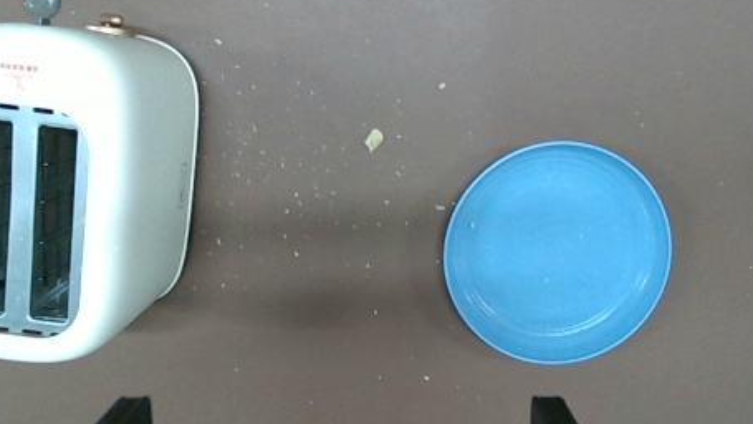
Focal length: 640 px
Question: I'm wondering whether the blue plate is less wide than 10 cm.
[A] No
[B] Yes
Answer: [A] No

Question: How far from the camera would you say the blue plate is?
[A] 56.9 cm
[B] 100.6 cm
Answer: [A] 56.9 cm

